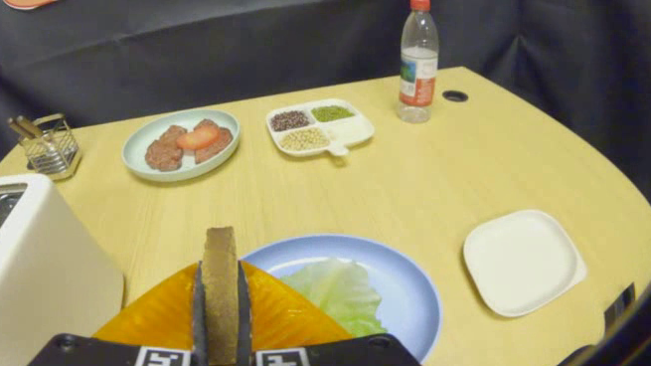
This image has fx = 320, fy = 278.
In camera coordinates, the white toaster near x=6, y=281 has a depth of 10 cm.
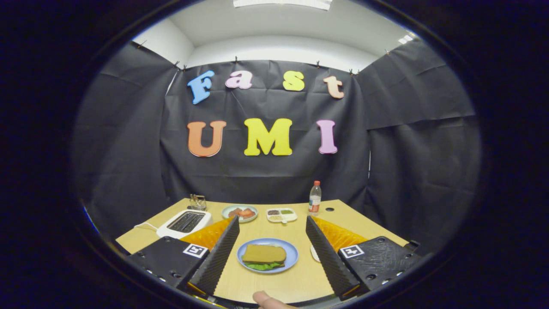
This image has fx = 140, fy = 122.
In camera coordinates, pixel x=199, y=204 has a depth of 63 cm.
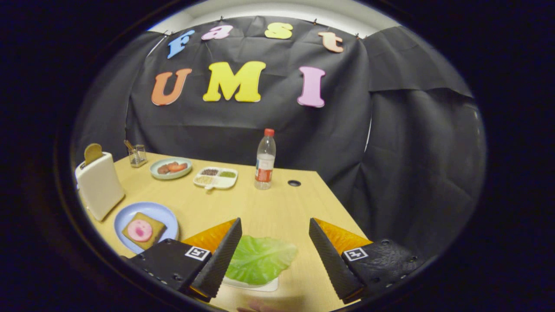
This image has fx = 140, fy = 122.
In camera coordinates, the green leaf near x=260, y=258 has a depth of 19 cm.
